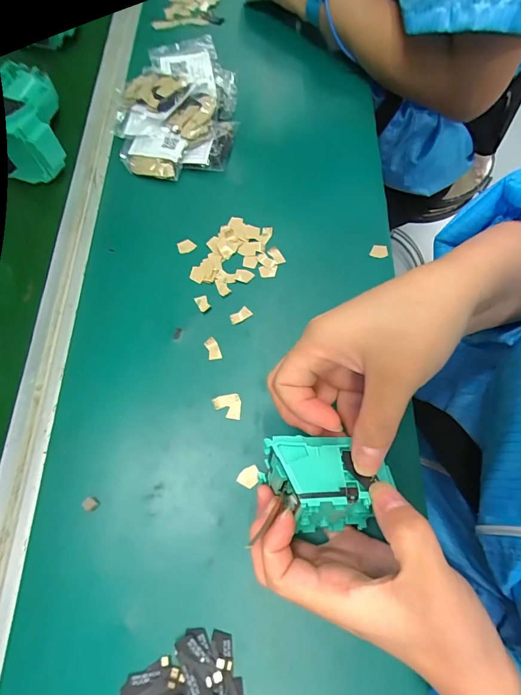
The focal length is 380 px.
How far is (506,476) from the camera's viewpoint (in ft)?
0.733

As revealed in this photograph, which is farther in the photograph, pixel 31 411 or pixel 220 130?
pixel 220 130

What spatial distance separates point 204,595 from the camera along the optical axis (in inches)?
10.68

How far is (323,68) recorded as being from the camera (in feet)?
1.512

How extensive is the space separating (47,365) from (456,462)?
1.180ft

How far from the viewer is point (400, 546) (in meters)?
0.184

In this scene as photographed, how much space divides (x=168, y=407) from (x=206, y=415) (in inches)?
1.28

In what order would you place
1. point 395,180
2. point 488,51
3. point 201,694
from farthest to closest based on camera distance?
point 395,180, point 488,51, point 201,694

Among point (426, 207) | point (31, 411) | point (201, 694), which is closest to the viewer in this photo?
point (201, 694)

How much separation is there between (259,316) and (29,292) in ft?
0.725

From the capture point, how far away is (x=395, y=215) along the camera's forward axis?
68.7 cm

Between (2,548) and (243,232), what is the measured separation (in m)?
0.334

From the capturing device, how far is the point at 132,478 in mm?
298

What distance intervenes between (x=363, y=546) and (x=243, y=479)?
9.9cm

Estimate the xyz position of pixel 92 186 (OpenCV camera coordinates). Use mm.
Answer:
(-177, -169, 402)

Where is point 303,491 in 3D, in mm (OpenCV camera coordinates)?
(24, 78, 207)

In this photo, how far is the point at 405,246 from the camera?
1264mm

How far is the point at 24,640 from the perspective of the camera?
263 millimetres

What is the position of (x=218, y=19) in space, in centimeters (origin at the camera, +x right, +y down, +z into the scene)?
(-5.5, -42.8, 49.8)

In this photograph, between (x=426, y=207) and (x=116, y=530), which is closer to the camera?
(x=116, y=530)

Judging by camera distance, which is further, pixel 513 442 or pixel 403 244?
pixel 403 244

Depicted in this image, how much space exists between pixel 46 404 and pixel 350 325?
0.867 feet

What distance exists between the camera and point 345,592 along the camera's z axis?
20.0 centimetres
